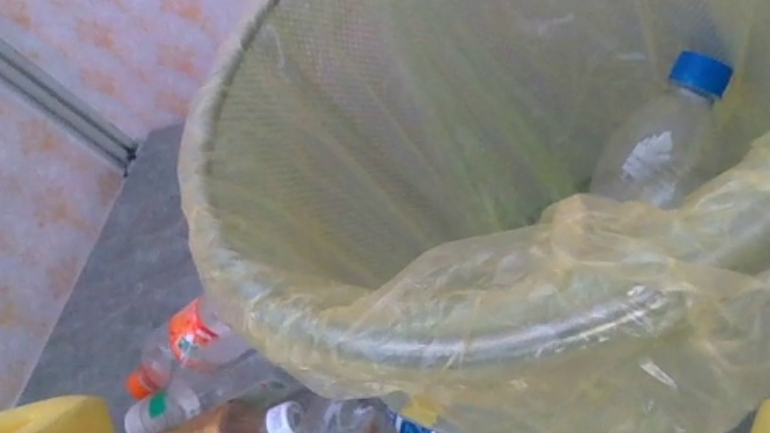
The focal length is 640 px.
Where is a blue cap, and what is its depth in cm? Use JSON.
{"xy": [697, 71], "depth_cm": 33.9}
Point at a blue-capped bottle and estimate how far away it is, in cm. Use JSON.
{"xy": [664, 151], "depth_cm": 34.4}
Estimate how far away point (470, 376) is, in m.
0.16
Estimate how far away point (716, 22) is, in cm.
31.7
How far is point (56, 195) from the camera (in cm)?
83.3
